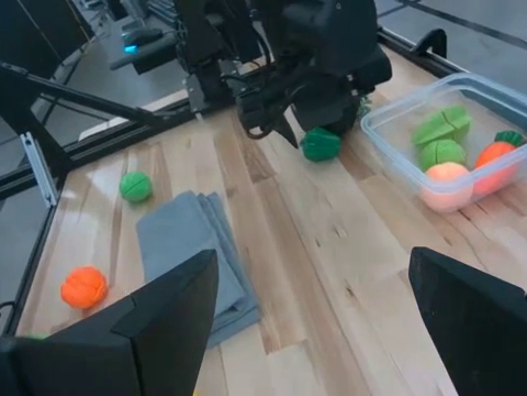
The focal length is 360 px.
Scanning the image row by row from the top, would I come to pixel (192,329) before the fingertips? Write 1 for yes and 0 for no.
0

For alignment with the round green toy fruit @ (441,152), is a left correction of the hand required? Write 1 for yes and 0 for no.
0

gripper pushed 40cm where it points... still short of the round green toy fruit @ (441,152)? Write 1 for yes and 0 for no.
0

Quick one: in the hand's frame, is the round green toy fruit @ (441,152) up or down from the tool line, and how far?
down 4.0cm

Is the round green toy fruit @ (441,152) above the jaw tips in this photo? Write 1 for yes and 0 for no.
1

